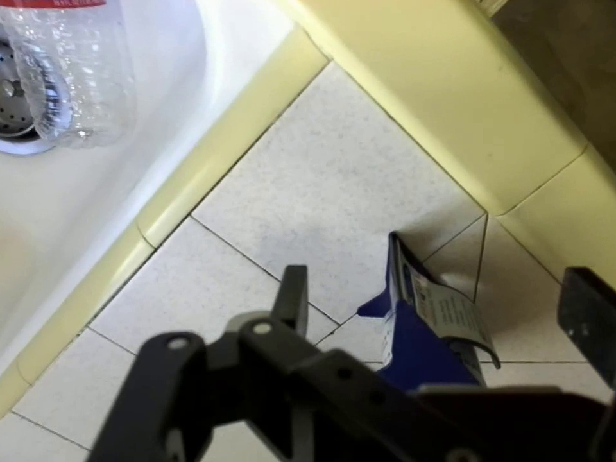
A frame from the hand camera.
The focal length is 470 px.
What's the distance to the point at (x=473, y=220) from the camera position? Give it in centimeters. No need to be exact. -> Approximately 23 cm.
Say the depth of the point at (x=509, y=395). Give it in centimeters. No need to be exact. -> Approximately 9 cm.
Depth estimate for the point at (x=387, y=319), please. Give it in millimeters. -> Approximately 228 mm.
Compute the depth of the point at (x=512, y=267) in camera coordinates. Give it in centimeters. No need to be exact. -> Approximately 24 cm.
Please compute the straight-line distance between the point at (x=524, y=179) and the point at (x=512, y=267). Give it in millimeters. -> Approximately 54 mm.
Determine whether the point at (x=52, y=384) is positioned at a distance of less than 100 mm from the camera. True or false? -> False.
